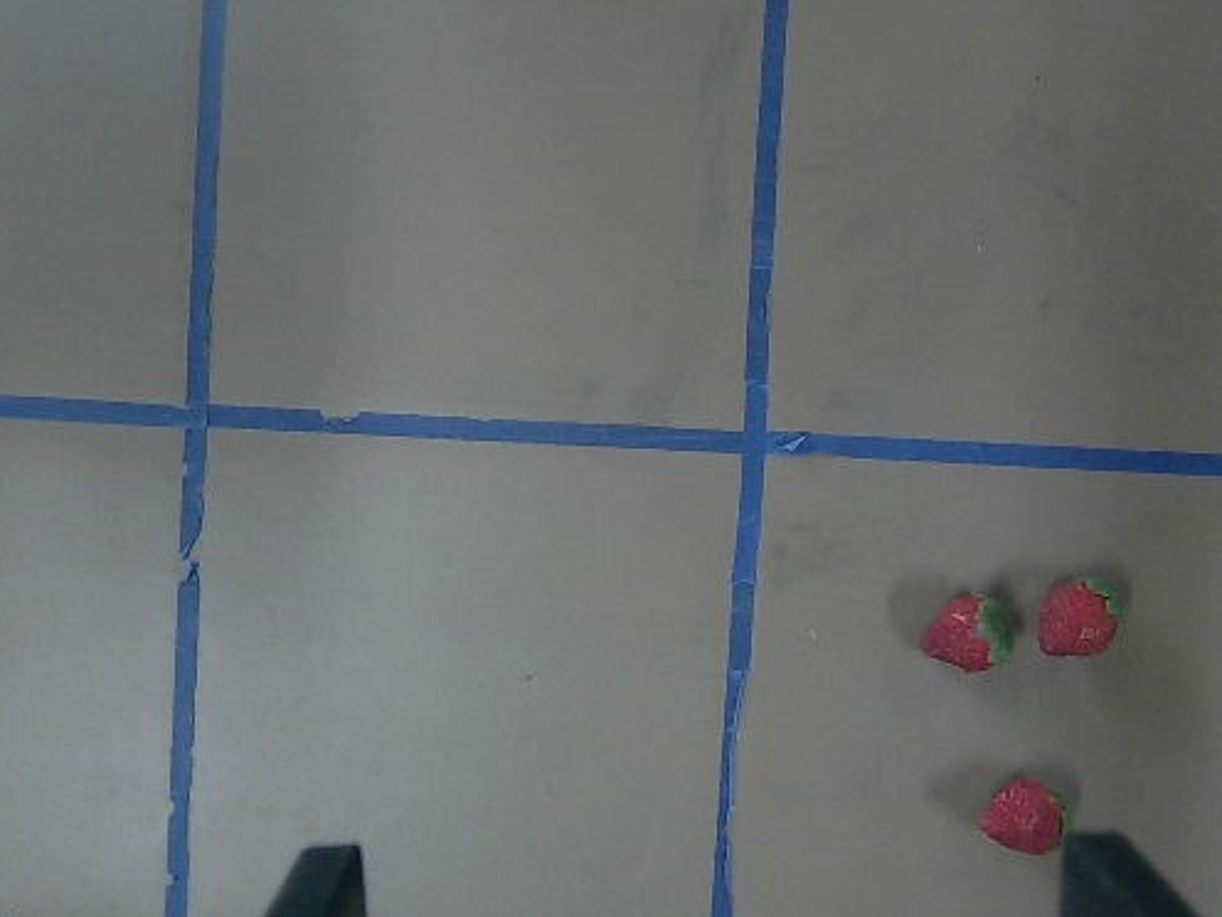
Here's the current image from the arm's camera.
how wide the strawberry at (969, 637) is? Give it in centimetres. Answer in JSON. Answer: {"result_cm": 3.1}
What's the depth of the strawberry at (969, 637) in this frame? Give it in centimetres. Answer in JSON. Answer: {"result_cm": 47.2}
